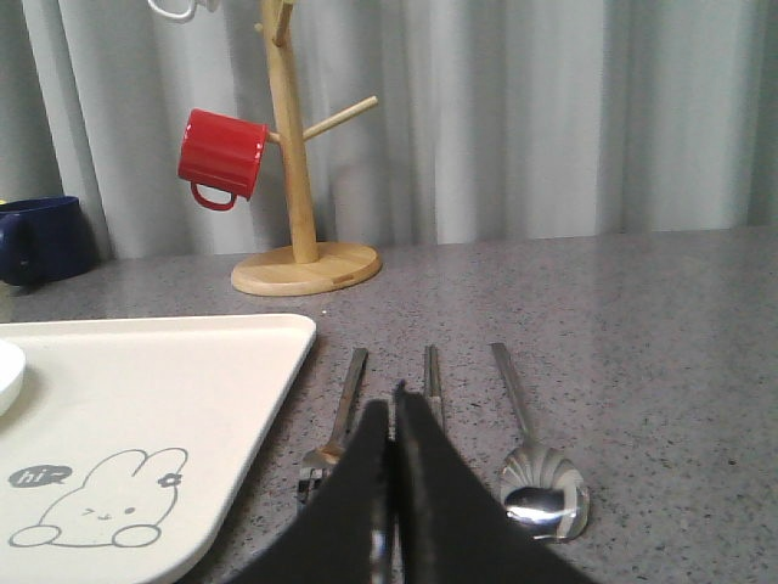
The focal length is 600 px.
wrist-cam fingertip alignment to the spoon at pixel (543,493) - right by 6 centimetres, then down by 10 centimetres
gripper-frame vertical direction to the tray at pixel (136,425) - down
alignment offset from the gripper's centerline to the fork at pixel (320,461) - left by 3 centimetres, then down by 10 centimetres
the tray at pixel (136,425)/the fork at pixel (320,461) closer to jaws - the fork
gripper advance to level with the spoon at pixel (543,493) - 11 centimetres
